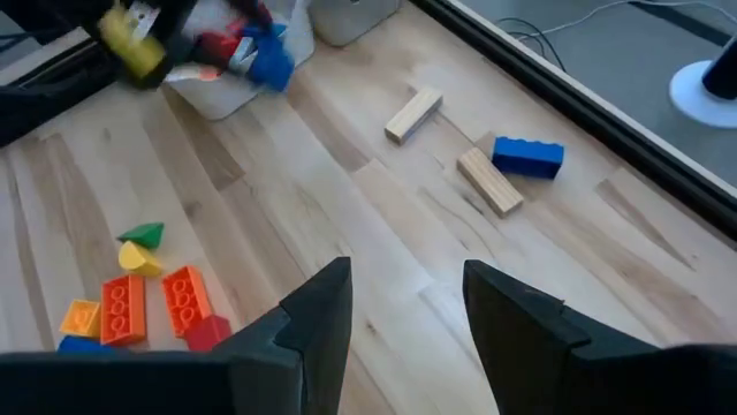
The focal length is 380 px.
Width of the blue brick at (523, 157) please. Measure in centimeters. About 3.3 centimeters.
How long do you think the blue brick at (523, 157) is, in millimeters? Around 62 millimeters long.
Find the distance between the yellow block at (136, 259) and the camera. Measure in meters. I'd say 0.378 meters.
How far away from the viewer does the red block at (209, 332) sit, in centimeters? I'd estimate 33.4 centimeters.
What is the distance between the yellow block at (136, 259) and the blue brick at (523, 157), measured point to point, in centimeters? Straight line: 39.8 centimeters.
